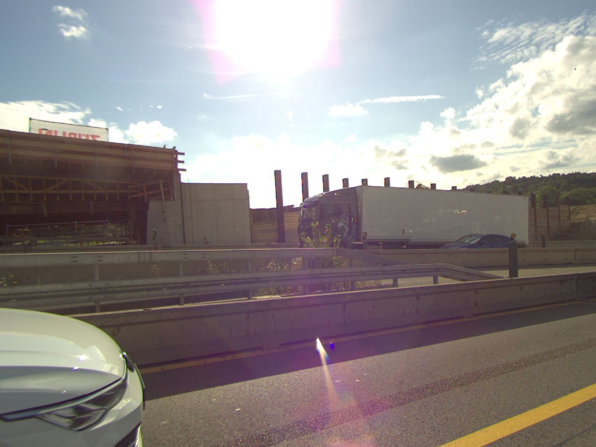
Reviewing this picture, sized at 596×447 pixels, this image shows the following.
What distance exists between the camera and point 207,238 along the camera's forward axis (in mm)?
24579

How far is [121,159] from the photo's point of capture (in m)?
21.1

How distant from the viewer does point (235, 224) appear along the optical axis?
25569 mm

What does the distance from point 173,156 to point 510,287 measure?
19588 millimetres

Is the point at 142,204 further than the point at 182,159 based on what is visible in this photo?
Yes

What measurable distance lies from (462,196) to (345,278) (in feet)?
60.5

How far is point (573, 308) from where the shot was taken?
7.65 m

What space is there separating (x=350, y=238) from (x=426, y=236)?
4995mm

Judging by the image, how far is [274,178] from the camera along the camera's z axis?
26.6 meters

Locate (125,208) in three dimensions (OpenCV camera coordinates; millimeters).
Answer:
(-11221, -913, 24955)

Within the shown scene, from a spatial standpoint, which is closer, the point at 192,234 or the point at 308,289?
the point at 308,289

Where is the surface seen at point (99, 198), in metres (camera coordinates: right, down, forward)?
(-12.86, -1.59, 24.88)

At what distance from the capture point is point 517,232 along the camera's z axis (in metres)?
25.8

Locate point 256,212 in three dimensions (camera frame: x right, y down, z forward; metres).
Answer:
(-3.49, -0.89, 32.28)

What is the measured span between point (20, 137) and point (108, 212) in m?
8.33

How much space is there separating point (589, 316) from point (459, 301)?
2426 mm

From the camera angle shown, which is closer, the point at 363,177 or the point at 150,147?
the point at 150,147

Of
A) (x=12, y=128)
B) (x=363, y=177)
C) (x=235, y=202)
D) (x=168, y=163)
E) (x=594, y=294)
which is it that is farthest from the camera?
(x=363, y=177)

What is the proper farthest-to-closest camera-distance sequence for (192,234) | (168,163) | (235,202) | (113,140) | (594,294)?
(235,202) > (192,234) > (168,163) > (113,140) > (594,294)

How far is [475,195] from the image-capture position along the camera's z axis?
79.7 feet

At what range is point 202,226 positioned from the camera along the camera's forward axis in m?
24.4

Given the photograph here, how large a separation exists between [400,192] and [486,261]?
6644 millimetres

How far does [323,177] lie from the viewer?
94.8ft
